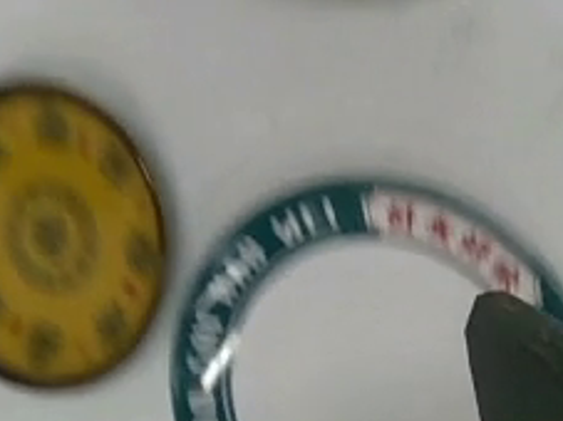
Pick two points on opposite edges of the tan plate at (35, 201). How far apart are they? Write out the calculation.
True span ≈ 14.6 cm
Edges: (40, 85), (40, 387)
Span in pixels = 387 - 85 = 302 px
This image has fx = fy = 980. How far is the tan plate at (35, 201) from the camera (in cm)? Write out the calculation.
Distance = focal length * true span / span in pixels = 980 * 14.6 / 302 = 47.4 cm
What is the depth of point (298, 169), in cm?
42.7
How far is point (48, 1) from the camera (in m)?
0.476
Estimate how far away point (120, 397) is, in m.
0.475
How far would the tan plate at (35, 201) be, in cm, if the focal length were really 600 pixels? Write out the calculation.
Distance = focal length * true span / span in pixels = 600 * 14.6 / 302 = 29.0 cm
